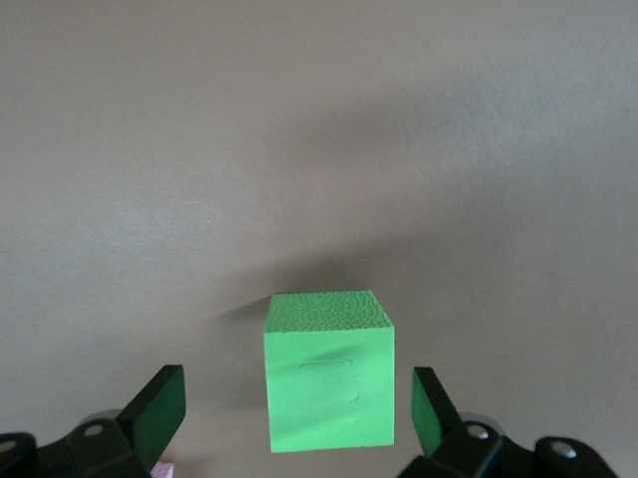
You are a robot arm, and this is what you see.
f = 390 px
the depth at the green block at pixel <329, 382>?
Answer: 0.18 m
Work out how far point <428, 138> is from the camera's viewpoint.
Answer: 0.22 m
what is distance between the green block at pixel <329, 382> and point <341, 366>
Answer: 0.01 m
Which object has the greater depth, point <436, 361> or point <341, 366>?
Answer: Point <436, 361>
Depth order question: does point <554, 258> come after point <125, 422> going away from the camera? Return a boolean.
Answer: True
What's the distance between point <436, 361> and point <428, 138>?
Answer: 0.14 m
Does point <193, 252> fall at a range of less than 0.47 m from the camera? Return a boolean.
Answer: True
